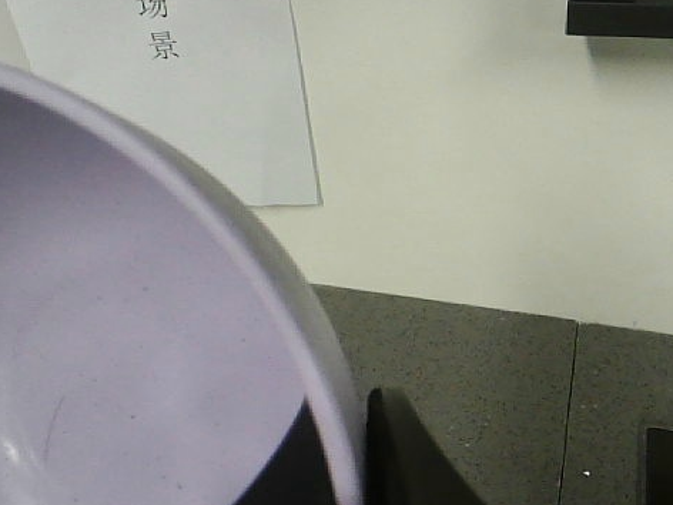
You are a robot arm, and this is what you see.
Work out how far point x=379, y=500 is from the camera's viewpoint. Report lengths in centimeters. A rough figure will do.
The camera is separated from point x=379, y=500 by 9 centimeters.

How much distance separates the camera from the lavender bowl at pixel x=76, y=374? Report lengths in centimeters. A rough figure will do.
In camera coordinates, the lavender bowl at pixel x=76, y=374 has a depth of 16 centimeters.

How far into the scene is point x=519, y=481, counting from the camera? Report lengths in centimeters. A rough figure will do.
Point x=519, y=481 has a depth from the camera of 53 centimeters.

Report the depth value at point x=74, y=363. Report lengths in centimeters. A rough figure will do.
The distance between the camera and point x=74, y=363 comes out to 16 centimeters.

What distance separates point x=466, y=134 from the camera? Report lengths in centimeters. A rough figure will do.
The camera depth at point x=466, y=134 is 55 centimeters.

